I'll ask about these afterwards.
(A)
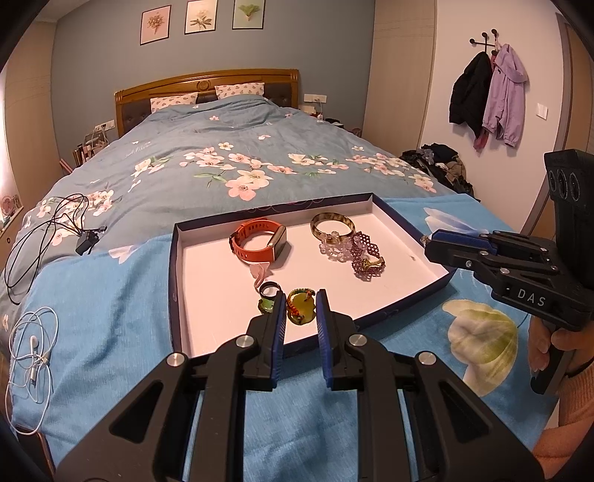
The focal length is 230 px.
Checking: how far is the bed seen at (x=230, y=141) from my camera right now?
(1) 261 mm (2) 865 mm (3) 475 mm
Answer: 2
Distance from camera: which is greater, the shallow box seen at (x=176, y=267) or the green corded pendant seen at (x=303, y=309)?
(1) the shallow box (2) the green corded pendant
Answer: 1
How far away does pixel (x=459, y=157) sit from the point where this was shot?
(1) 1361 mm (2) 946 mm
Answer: 1
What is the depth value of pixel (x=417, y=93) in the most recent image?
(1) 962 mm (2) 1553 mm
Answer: 2
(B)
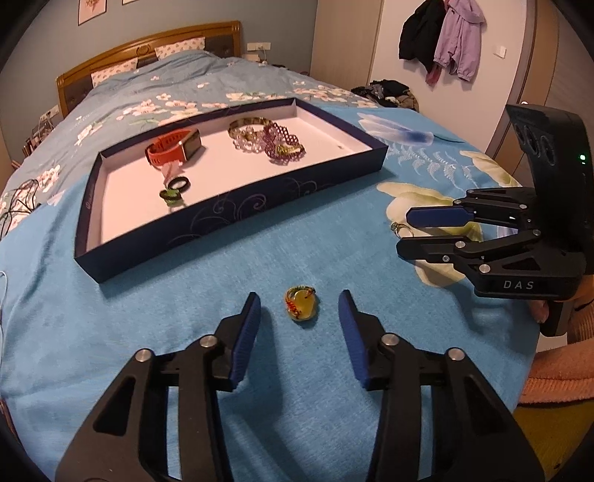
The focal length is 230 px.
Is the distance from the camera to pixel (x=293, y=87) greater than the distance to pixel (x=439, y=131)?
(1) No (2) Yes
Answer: 2
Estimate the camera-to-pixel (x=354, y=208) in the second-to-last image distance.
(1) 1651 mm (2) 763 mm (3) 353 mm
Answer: 3
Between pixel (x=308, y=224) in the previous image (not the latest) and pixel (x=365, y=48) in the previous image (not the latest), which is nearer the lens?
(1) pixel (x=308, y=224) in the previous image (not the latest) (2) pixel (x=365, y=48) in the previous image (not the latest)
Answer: 1
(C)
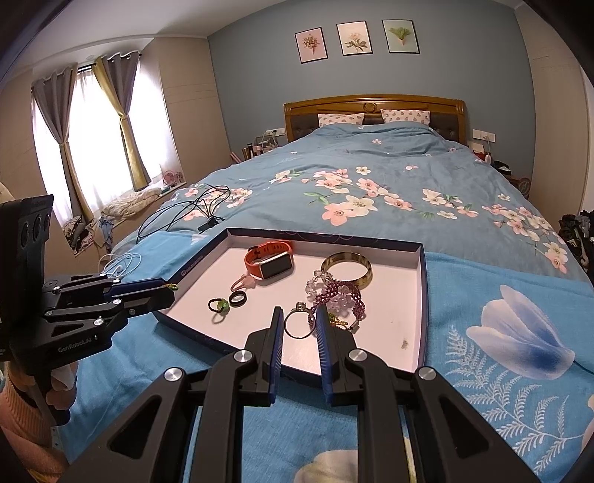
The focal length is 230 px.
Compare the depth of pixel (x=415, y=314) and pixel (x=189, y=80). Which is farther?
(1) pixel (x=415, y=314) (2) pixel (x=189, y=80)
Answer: 2
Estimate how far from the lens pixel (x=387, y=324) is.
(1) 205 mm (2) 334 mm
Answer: 1
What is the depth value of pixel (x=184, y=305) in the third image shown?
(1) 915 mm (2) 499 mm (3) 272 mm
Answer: 3
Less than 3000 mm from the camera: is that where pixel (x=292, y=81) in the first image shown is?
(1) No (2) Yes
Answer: 2
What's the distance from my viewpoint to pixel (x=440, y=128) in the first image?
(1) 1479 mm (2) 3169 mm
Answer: 1
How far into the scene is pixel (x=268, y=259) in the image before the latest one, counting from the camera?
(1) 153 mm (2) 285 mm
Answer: 1
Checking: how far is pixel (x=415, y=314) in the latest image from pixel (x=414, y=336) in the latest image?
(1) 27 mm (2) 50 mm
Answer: 1
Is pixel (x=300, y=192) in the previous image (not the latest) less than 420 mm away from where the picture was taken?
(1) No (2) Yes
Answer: 2
